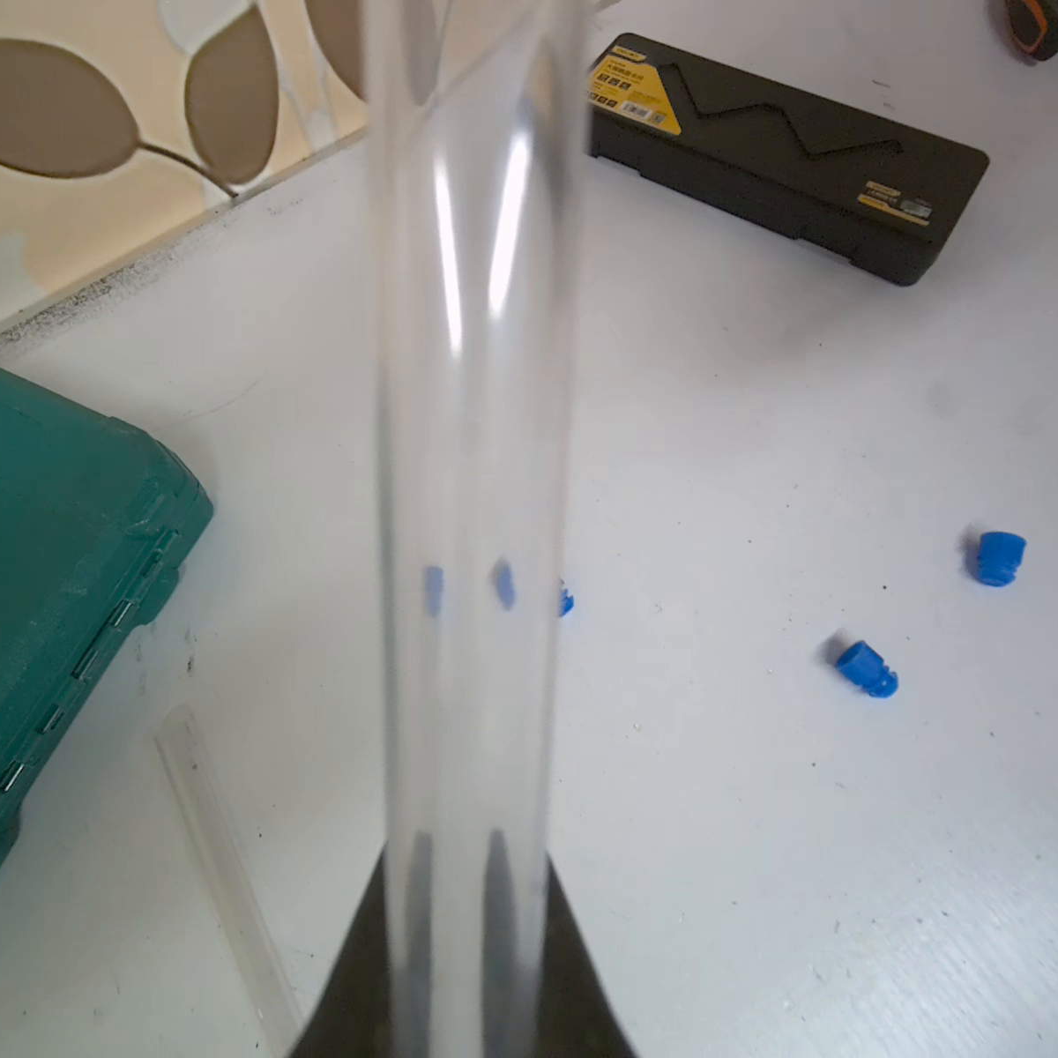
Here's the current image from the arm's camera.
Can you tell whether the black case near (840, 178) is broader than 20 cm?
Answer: no
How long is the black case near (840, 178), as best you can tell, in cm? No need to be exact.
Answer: It's about 22 cm long.
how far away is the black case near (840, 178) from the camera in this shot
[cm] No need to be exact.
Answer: 34 cm.
